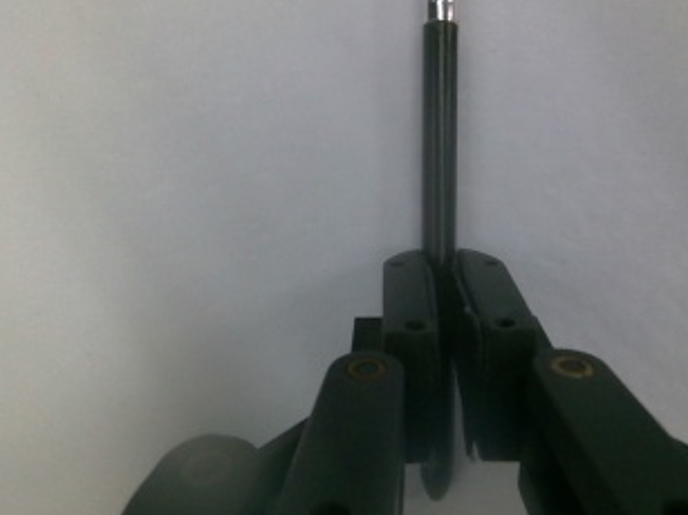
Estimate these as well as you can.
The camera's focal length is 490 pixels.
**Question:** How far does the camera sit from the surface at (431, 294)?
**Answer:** Roughly 3.2 inches.

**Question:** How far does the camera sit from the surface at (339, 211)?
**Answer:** Roughly 4.4 inches.

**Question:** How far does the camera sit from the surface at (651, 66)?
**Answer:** Roughly 4.0 inches.

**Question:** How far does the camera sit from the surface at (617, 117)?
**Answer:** Roughly 4.0 inches.

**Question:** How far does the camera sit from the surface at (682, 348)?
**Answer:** Roughly 4.0 inches.

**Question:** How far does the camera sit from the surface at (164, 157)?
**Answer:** Roughly 4.7 inches.

